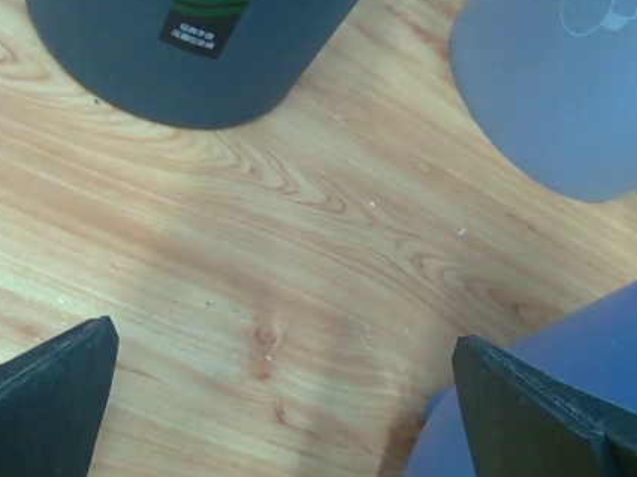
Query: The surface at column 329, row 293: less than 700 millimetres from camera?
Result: Yes
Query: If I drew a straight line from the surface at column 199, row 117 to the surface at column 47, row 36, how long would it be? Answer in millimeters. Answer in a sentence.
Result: The distance is about 82 millimetres.
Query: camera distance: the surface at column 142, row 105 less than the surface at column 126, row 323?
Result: No
